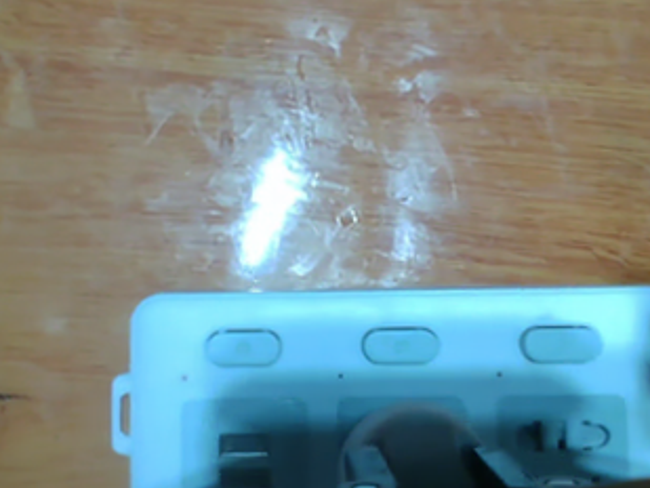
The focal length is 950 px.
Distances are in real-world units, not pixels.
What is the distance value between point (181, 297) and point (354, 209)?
6.4 centimetres

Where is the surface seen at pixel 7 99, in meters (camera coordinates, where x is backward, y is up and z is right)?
(-0.286, 0.044, -0.097)

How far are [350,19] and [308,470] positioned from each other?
5.32 inches

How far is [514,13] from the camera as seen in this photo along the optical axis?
0.295m

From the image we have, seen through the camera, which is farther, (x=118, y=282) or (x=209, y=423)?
(x=118, y=282)

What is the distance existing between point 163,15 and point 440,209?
103 millimetres

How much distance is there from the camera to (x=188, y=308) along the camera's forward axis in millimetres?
253

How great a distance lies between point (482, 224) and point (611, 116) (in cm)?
5.1

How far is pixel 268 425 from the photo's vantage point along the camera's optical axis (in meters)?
0.253

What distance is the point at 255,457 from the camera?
0.253m

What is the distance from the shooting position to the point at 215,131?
288 mm

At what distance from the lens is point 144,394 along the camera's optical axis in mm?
253

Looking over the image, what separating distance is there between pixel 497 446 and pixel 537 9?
133mm

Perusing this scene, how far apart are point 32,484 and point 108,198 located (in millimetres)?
89

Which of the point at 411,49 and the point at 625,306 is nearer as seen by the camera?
the point at 625,306

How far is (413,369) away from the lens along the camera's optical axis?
0.836 ft

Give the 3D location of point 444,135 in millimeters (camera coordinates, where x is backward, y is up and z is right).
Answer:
(-292, 33, 36)

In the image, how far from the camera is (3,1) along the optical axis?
28.8 centimetres

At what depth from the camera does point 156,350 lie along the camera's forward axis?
0.830 feet

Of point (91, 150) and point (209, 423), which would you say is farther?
point (91, 150)

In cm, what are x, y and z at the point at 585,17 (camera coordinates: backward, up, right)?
(-29.6, 6.9, 7.9)
